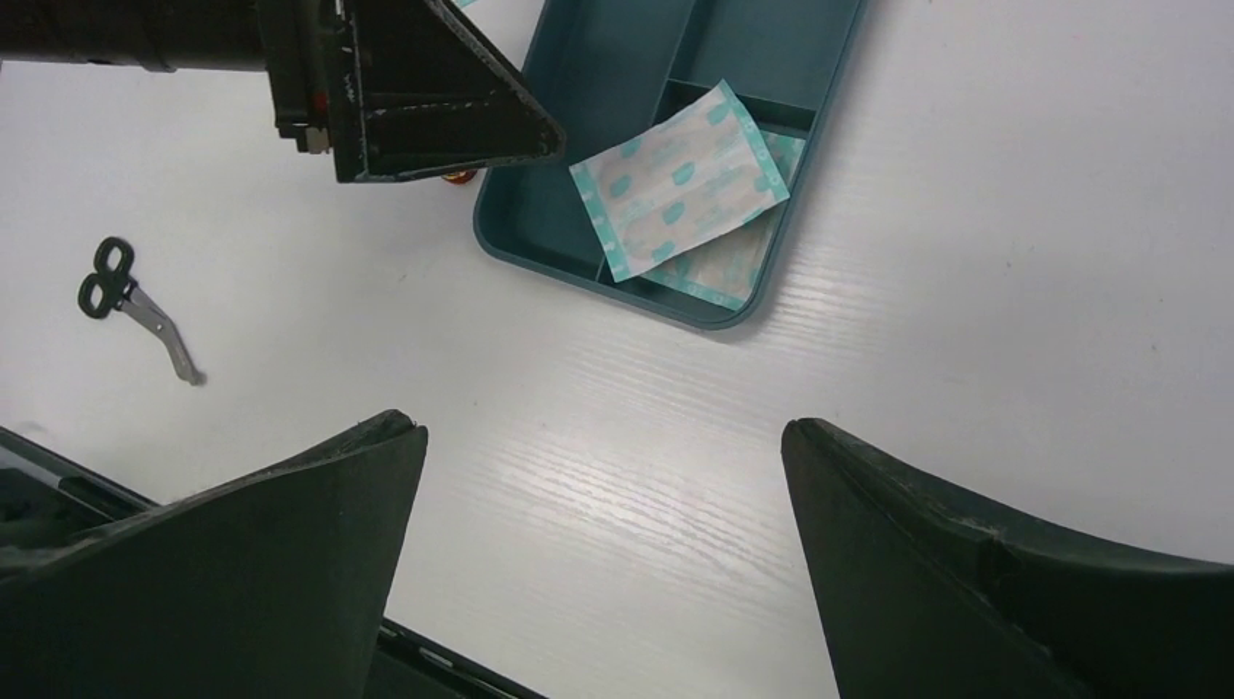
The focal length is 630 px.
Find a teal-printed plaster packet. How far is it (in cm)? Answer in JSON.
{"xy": [674, 188], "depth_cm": 29.2}
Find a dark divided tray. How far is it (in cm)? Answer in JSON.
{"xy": [627, 57], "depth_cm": 33.3}
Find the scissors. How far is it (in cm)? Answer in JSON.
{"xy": [109, 291], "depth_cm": 46.0}
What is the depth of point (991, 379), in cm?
26.8
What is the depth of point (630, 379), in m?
0.322
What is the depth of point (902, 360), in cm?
28.0
